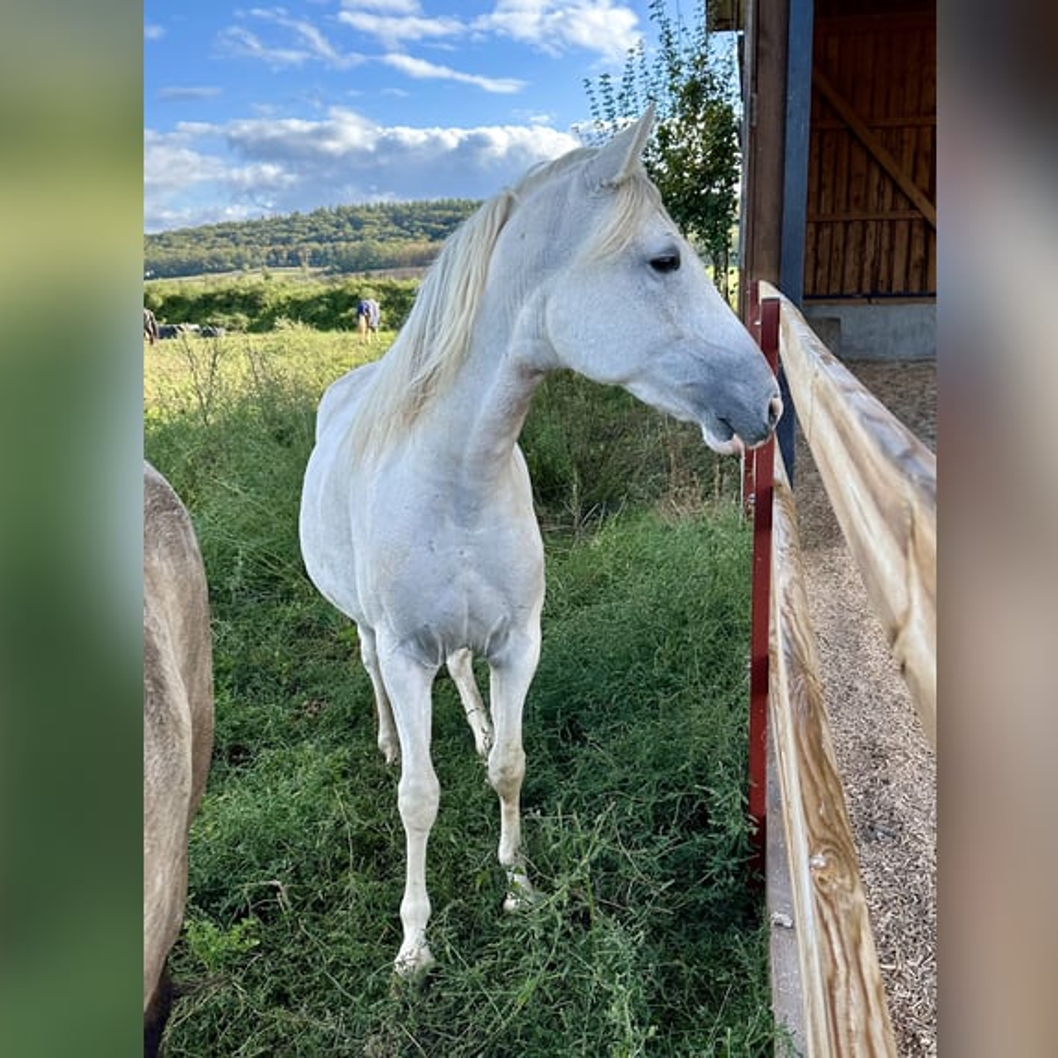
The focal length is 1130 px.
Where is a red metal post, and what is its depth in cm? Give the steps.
Location: (760, 576)
Edge pixels: (754, 282), (754, 869)
Size in the image = 869 - 282 = 587 px
True size ≈ 148.9 cm
Depth = focal length · true size / size in the image = 1130 · 148.9 / 587 = 286.6 cm
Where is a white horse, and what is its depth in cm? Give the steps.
Location: (463, 458)
Edge pixels: (397, 966), (647, 118)
Size in the image = √((647 - 397)² + (966 - 118)²) = 884 px
True size ≈ 192.5 cm
Depth = focal length · true size / size in the image = 1130 · 192.5 / 884 = 246.1 cm
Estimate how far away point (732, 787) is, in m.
2.903
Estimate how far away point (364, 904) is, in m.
2.782
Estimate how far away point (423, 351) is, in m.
2.484
